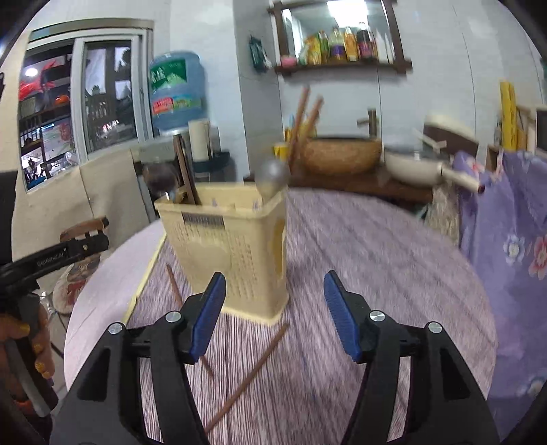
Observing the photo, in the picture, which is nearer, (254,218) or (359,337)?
(359,337)

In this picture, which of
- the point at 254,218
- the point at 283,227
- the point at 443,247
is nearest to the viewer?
the point at 254,218

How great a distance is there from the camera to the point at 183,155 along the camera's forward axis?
0.26 metres

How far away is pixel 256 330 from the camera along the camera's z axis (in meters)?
0.23

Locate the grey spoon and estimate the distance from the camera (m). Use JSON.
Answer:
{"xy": [272, 178], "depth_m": 0.200}

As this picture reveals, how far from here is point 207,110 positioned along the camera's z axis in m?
0.92

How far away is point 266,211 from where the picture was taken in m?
0.17

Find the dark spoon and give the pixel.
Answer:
(161, 179)

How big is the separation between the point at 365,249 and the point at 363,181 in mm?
440

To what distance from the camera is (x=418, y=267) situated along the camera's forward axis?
0.29 m

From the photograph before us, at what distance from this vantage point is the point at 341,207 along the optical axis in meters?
0.53

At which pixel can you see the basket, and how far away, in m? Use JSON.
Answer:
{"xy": [232, 246], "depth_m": 0.194}

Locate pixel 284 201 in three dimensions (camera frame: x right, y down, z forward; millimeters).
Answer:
(10, -19, 205)

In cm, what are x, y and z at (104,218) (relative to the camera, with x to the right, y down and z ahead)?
(-65.3, -1.0, 61.9)

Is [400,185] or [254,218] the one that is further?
[400,185]

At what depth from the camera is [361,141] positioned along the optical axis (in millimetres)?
705

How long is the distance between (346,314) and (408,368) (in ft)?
0.58

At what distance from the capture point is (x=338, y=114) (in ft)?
3.34

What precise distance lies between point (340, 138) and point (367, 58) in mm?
466

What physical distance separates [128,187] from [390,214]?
110.5 cm
